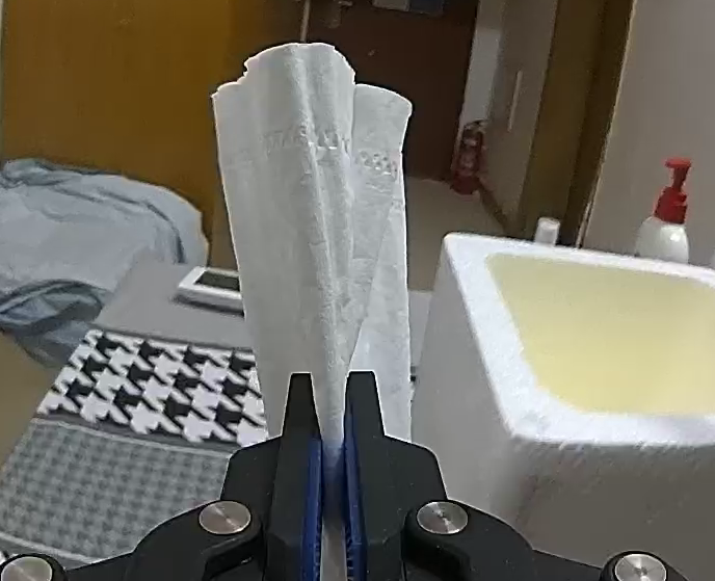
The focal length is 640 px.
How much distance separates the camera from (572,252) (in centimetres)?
34.2

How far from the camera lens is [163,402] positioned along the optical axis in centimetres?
43.1

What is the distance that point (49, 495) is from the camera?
1.076ft

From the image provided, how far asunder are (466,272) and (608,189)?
6.843ft

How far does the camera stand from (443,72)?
3845mm

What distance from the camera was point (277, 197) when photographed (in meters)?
0.106

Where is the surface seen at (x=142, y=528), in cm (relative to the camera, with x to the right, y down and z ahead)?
(-11.6, 13.3, 32.3)

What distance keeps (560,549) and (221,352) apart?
35.7 centimetres

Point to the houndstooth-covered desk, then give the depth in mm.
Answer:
[159,387], 449 mm

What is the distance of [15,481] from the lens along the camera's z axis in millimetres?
329

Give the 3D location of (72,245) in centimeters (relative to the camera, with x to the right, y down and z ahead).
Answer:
(-56.5, -8.0, 118.2)

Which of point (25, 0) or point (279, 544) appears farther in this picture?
point (25, 0)

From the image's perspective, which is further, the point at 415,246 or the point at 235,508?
the point at 415,246

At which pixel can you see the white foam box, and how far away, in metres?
(627, 418), 0.191 metres

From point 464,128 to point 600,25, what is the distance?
59.31 inches

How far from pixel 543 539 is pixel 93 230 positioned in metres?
1.239

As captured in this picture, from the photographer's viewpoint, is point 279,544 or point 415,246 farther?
point 415,246

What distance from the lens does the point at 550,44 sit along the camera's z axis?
277.0 centimetres

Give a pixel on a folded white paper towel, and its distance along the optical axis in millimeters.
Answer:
(320, 220), 103 millimeters

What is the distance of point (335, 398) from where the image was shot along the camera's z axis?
4.05 inches
